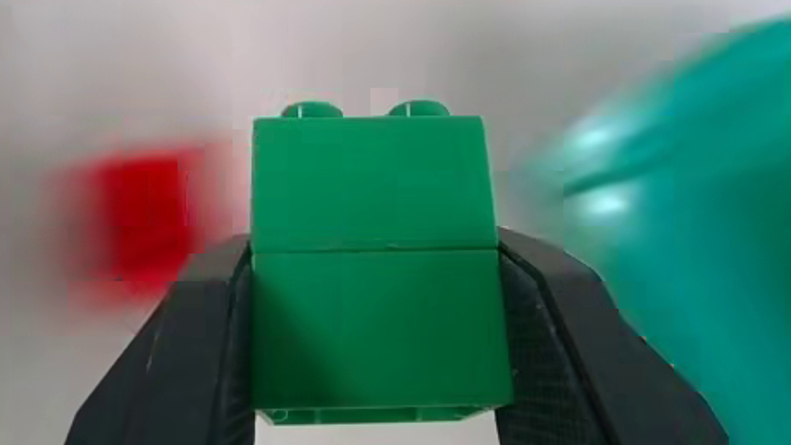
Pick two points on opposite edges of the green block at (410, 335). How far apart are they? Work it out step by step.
Actual size: about 3.1 cm
Opposite edges: (254, 339), (506, 334)
Size in pixels = sqrt((506 - 254)^2 + (339 - 334)^2) = 252 px
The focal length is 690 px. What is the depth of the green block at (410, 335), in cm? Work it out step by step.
Distance = focal length * actual size / size in pixels = 690 * 3.1 / 252 = 8.5 cm
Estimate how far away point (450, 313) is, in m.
0.084
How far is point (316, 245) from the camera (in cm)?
8.7
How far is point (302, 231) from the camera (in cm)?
8.8
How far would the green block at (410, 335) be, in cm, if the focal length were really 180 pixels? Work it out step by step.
Distance = focal length * actual size / size in pixels = 180 * 3.1 / 252 = 2.2 cm
